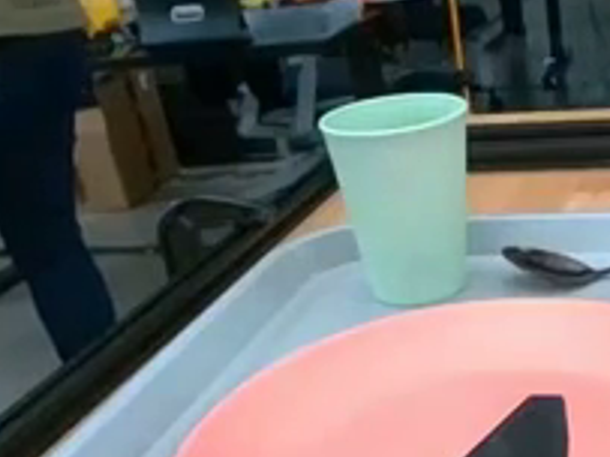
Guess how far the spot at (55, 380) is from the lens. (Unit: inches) From the viewpoint of this photo, the spot at (55, 380) is 20.5 inches away.
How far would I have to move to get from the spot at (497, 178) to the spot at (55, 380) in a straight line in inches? Taking depth into account, the spot at (497, 178) and the spot at (55, 380) are 14.9 inches apart.
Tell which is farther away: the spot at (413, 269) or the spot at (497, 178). Of the spot at (413, 269) and the spot at (497, 178), the one with the larger depth is the spot at (497, 178).
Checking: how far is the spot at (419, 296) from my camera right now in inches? The spot at (419, 296) has a depth from the camera of 22.1 inches.
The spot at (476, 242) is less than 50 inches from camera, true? yep
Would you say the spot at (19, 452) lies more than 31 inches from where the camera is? nope
